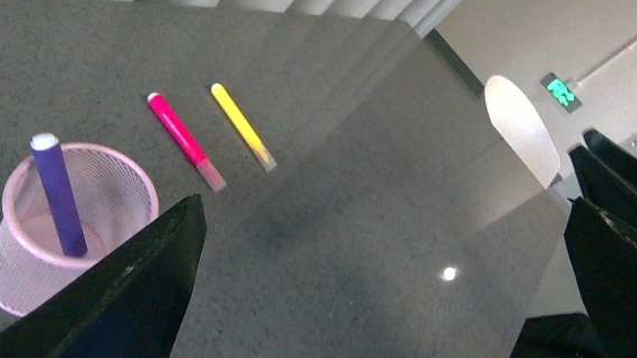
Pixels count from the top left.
Is the pink pen at pixel (x=156, y=102) located on the left relative to the gripper in this image?
Answer:
Yes.
Side of the purple pen at pixel (x=45, y=145) with respect to the end effector: left or right?
Answer:
Left.
distance camera the pink pen at pixel (x=156, y=102)
Measure in mm. Roughly is fine.
Answer:
About 483 mm.
Please report the distance between the lens and the purple pen at pixel (x=45, y=145). Measure in mm. Roughly is fine.
Answer:
About 261 mm.
